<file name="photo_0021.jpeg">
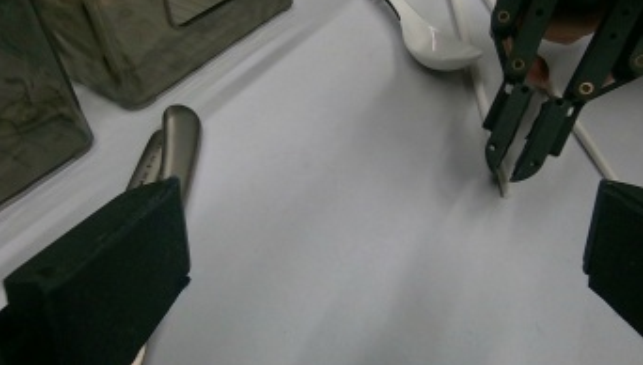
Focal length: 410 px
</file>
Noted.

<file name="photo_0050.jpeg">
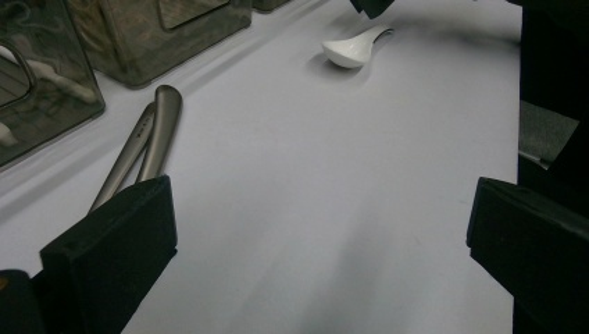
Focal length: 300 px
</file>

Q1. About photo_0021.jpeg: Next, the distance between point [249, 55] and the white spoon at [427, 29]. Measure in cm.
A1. It comes to 12.1cm.

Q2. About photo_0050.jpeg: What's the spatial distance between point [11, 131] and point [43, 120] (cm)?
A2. Estimated: 1.5cm.

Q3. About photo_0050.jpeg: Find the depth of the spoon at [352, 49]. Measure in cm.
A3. Approximately 27.0cm.

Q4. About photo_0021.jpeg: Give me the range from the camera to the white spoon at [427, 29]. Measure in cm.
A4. Approximately 27.1cm.

